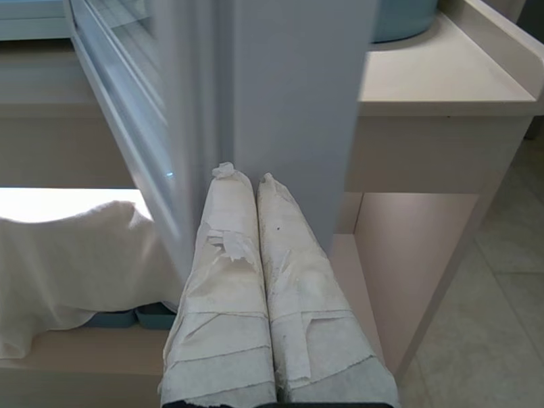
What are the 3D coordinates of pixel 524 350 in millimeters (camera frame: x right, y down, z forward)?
(678, 401, 1262)

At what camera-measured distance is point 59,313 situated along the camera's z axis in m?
0.70

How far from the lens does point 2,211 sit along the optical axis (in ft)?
2.03

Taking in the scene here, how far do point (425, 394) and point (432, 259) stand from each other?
72.3 centimetres

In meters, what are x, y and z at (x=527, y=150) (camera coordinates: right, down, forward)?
(1.021, -0.215, 1.913)

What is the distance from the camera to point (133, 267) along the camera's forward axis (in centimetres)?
65.4

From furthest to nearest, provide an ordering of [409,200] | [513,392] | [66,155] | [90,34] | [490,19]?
[513,392] → [409,200] → [490,19] → [66,155] → [90,34]

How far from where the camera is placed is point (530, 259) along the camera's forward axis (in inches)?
59.00

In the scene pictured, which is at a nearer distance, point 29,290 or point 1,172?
point 1,172

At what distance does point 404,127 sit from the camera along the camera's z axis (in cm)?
41.0

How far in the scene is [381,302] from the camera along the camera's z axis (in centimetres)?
77.9

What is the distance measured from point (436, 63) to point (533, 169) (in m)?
1.62

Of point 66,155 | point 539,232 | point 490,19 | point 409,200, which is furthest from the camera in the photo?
point 539,232

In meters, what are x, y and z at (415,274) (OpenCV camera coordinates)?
(0.196, 0.098, 0.632)

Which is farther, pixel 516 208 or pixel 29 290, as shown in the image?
pixel 516 208

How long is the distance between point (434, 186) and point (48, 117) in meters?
0.38

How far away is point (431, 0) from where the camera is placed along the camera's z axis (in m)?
0.49

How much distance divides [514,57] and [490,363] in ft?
3.40

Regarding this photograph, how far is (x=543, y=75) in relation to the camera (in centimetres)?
39.4

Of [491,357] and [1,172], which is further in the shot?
[491,357]

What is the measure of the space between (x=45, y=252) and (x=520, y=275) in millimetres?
1387

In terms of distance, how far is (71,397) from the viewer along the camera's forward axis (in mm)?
750

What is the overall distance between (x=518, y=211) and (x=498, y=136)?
139.5cm
